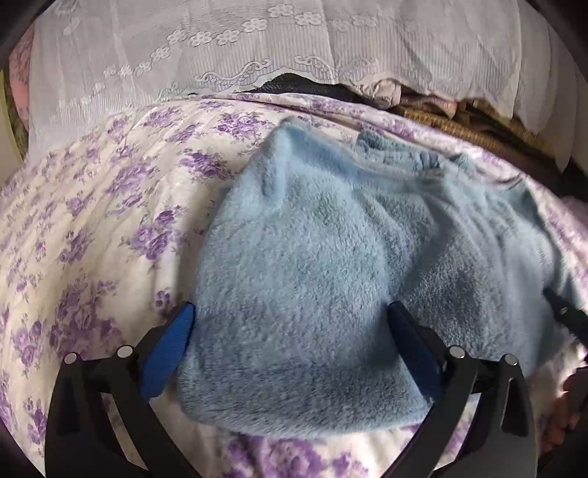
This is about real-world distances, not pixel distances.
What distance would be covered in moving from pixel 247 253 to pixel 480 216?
6.66 inches

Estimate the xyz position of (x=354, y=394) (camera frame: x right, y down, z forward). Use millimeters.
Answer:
(28, 67, 79)

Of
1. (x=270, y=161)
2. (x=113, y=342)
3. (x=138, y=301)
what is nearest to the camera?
(x=113, y=342)

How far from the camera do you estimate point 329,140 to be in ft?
0.514

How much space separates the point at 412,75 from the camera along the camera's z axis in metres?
0.320

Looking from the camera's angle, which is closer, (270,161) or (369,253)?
(369,253)

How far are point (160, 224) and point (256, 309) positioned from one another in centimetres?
10.5

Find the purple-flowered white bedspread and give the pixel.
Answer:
(92, 228)

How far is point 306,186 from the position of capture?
139mm

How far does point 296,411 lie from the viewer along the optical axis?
0.244 ft

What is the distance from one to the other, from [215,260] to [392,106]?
0.494 meters

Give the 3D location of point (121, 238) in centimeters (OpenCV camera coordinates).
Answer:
(-12.8, -0.1, 13.8)

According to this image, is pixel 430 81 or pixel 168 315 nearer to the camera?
pixel 168 315

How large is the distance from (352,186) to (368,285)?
7.6cm

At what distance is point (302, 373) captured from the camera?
0.279 feet

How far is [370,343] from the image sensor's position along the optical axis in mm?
93

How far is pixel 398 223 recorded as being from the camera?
5.02 inches

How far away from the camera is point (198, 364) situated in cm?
8.4
